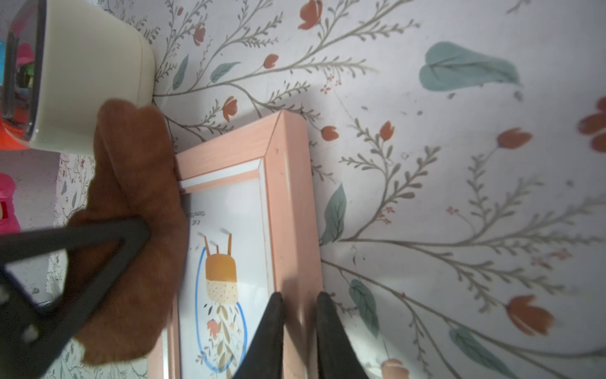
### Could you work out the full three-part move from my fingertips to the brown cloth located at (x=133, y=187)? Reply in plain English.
Looks like 10.7 centimeters left, 2.7 centimeters up and 5.6 centimeters forward.

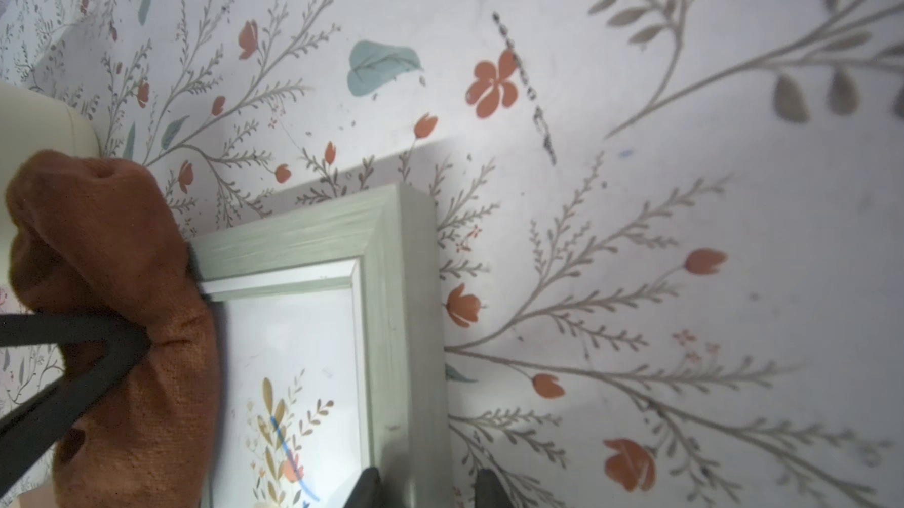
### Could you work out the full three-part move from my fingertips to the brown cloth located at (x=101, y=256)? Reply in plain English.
Looks like 11.7 centimeters left, 4.7 centimeters up and 5.0 centimeters forward.

